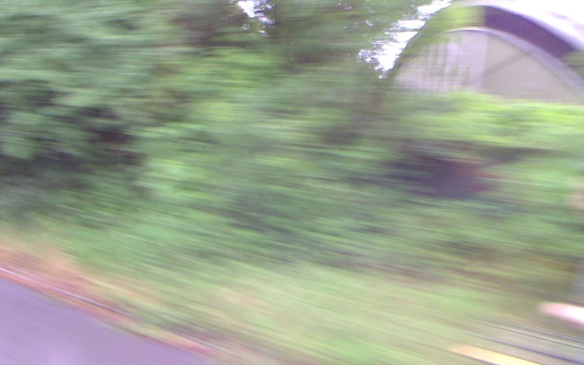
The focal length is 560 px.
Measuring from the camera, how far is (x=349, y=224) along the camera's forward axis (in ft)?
18.6

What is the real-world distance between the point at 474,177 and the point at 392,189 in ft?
3.43

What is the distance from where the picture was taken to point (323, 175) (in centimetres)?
598

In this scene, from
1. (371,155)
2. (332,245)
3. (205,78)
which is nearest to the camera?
(332,245)

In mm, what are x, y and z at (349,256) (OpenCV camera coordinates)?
(558, 682, 5378)

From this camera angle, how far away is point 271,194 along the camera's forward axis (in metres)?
5.66

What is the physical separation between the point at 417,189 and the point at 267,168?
6.17 ft

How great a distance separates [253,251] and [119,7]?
3.75 meters

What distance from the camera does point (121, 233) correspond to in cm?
648

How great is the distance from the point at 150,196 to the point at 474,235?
3.81 metres

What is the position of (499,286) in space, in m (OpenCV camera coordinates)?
(1.87, 0.91, 4.83)

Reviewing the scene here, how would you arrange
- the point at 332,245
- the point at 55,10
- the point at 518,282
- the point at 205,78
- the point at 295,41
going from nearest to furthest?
the point at 518,282, the point at 332,245, the point at 55,10, the point at 205,78, the point at 295,41

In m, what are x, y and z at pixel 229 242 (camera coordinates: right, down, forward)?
(-0.57, 0.54, 5.43)

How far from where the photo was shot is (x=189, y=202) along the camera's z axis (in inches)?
232

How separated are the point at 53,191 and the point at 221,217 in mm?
2823

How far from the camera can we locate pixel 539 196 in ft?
11.5

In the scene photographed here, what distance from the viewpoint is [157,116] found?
23.8 feet

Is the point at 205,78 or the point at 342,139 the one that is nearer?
the point at 342,139

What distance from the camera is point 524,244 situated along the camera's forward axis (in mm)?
5345

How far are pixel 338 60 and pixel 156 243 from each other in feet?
12.1

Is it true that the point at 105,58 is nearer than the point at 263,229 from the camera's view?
No

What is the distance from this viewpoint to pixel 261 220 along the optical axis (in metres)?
5.61

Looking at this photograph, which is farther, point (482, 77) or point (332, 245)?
point (482, 77)
